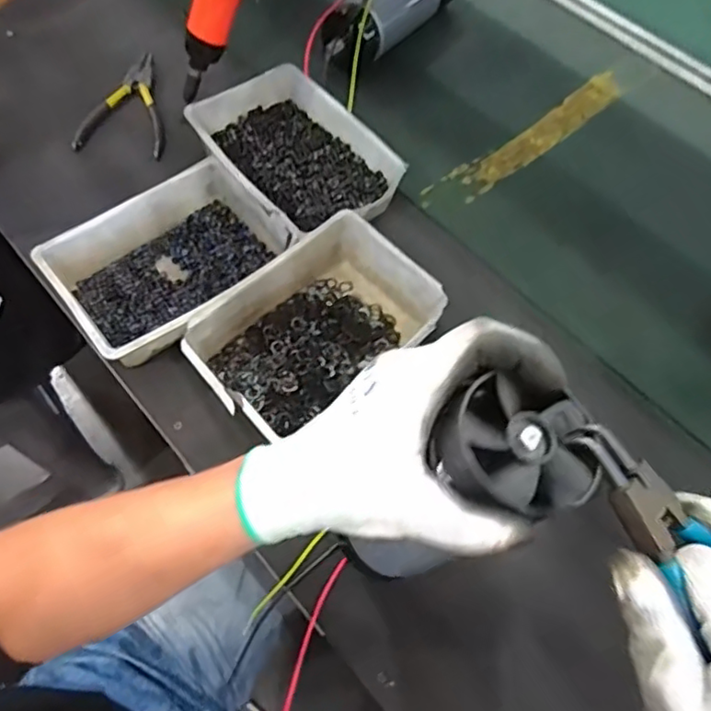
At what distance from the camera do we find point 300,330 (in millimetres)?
563

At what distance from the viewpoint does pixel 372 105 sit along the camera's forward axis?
726 mm

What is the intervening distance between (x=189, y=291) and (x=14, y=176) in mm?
254

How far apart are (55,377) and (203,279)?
0.926 metres

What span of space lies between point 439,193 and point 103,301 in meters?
0.371

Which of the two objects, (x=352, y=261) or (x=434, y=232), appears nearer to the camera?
(x=352, y=261)

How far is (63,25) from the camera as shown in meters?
0.810

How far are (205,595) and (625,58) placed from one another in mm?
827

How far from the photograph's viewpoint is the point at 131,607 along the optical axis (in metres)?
0.367

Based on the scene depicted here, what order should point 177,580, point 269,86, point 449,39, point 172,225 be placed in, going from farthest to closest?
point 449,39, point 269,86, point 172,225, point 177,580

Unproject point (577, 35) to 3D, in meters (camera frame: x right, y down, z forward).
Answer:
(0.292, -0.424, 0.882)

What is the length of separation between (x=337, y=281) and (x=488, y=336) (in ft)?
1.081

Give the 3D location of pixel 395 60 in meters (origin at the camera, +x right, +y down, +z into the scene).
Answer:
(0.047, -0.362, 0.795)

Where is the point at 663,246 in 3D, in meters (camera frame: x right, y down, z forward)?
(0.313, -0.110, 0.671)

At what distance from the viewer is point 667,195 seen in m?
0.698

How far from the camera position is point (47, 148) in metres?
0.673

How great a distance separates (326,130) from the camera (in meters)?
0.687

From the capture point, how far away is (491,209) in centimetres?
69.6

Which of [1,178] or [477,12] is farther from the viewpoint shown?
[477,12]

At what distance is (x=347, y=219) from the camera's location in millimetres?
574

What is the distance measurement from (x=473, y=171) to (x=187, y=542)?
0.543 metres

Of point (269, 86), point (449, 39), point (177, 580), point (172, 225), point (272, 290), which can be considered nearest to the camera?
point (177, 580)

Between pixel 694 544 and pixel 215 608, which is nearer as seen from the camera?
pixel 694 544
